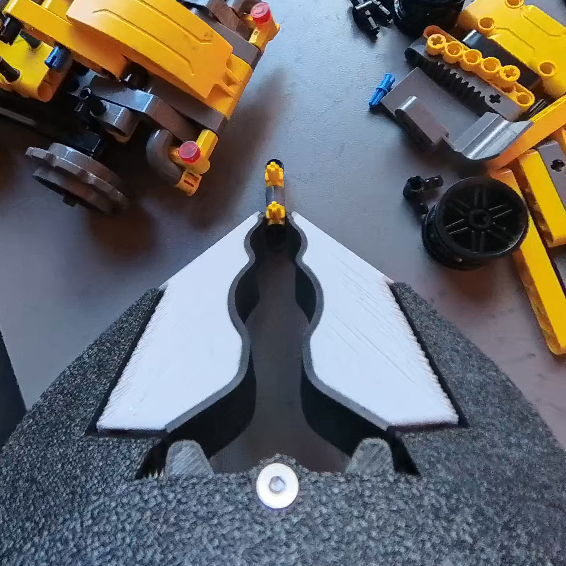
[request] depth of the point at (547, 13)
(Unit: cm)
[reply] 15.3 cm
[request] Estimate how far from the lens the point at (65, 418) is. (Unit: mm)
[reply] 66 mm
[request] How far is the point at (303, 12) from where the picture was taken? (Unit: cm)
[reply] 16.7 cm
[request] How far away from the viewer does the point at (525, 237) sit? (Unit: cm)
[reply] 13.4 cm
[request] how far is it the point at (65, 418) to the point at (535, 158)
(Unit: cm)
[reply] 17.0 cm
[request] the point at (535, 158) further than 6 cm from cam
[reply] Yep
